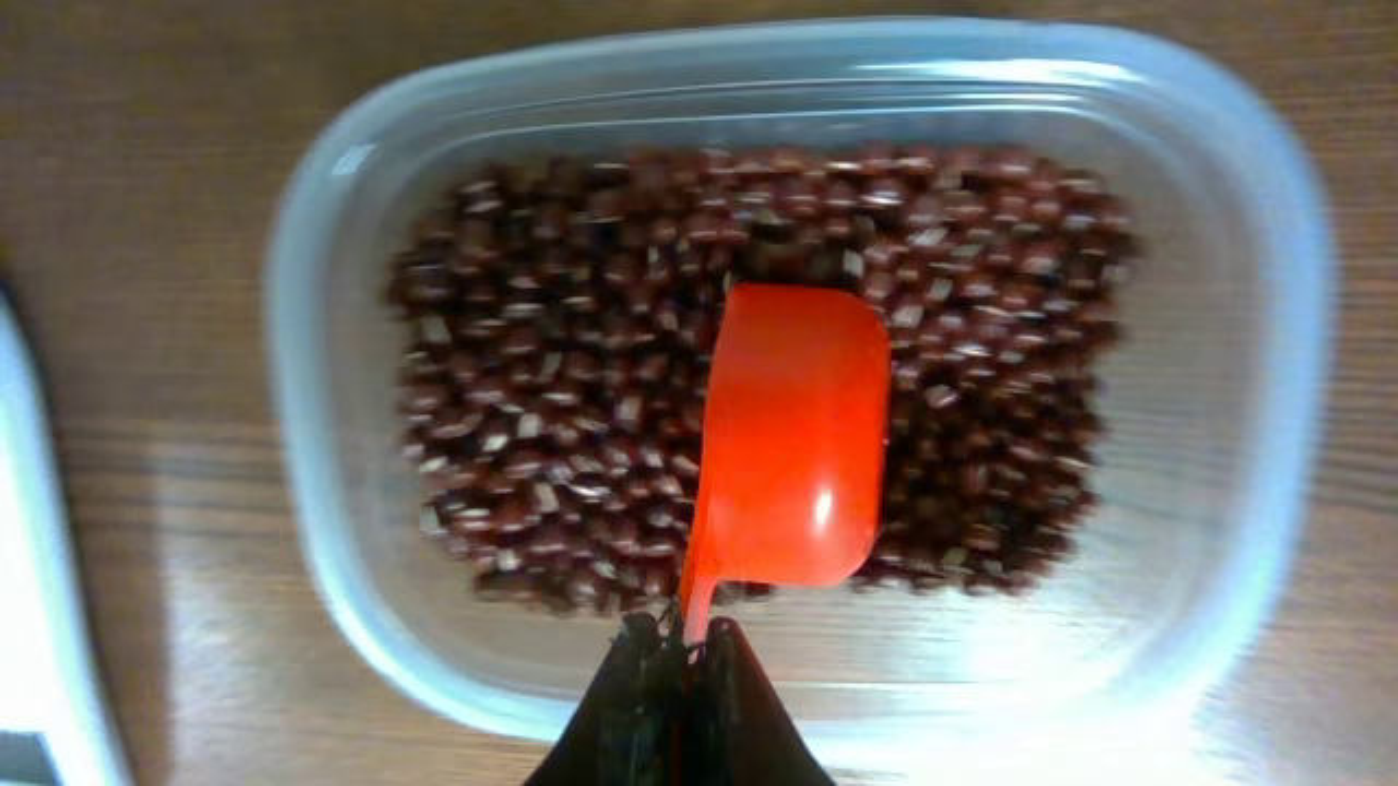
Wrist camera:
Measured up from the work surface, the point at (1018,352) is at 0.040 m.
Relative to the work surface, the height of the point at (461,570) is 0.057 m.
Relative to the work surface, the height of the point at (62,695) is 0.018 m.
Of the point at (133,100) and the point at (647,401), the point at (133,100) is lower.
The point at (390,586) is 0.071 m above the work surface.
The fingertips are 0.098 m off the work surface.
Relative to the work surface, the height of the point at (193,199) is 0.000 m.
